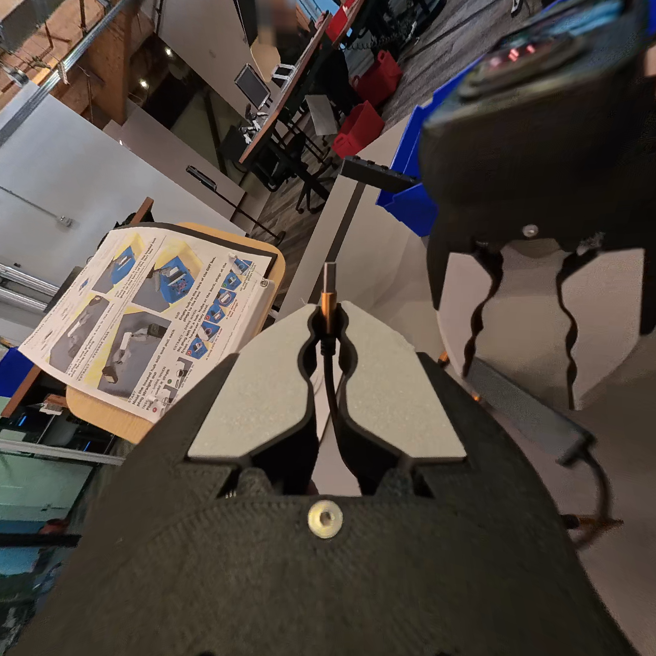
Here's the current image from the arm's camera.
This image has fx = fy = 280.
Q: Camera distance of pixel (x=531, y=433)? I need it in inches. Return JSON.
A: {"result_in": 9.2}
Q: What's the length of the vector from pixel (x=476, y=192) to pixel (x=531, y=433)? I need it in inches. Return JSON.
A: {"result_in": 9.6}
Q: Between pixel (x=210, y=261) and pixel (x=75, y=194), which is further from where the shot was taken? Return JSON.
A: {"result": "pixel (x=75, y=194)"}
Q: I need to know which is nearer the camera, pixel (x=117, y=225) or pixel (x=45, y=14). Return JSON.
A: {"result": "pixel (x=117, y=225)"}
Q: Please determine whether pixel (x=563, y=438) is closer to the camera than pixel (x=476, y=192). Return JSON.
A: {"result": false}
